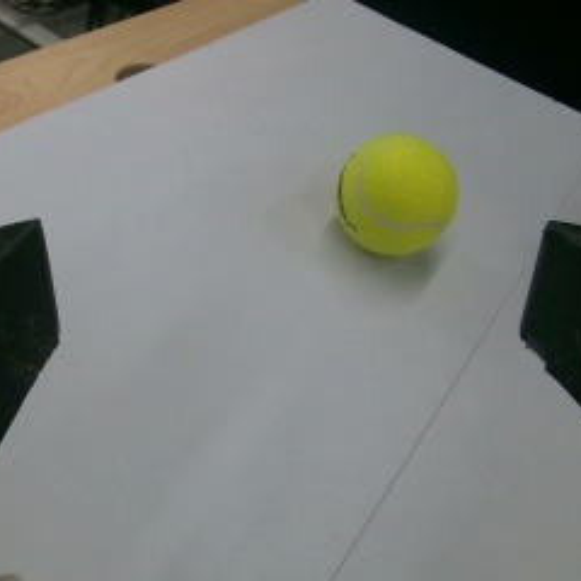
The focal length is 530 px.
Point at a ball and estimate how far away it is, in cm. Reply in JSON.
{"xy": [398, 192], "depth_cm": 26.7}
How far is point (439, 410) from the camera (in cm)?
25.1
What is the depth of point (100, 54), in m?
0.448
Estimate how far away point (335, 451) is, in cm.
22.9
